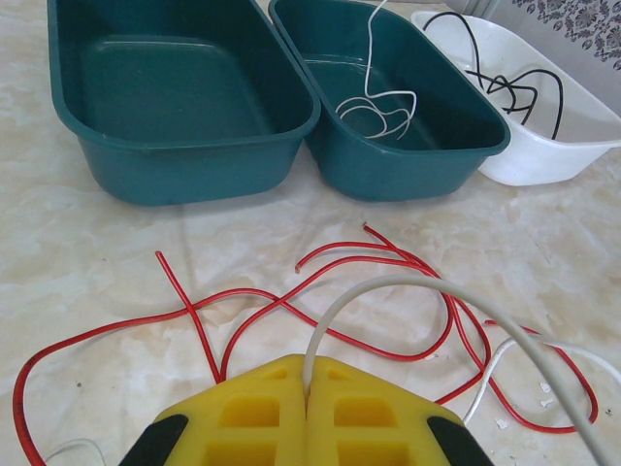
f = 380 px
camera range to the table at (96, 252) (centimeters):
23.0
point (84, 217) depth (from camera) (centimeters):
24.3
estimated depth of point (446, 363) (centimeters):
23.9
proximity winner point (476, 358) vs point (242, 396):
point (242, 396)
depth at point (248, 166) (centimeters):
24.6
